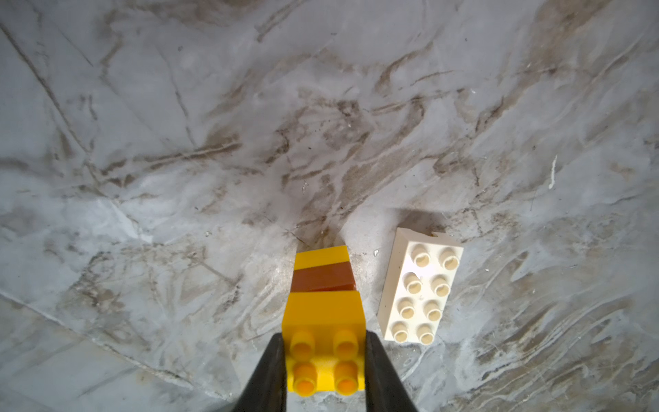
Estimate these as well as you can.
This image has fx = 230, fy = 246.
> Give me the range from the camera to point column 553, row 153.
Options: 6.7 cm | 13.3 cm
13.3 cm
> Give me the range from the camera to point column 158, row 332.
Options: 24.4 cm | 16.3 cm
16.3 cm
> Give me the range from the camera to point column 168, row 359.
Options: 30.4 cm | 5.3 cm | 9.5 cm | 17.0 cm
17.0 cm
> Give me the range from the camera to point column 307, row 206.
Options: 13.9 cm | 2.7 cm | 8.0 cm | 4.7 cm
13.9 cm
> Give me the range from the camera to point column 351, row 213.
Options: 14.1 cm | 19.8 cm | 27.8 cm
14.1 cm
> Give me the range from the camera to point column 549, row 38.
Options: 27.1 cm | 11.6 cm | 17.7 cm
11.6 cm
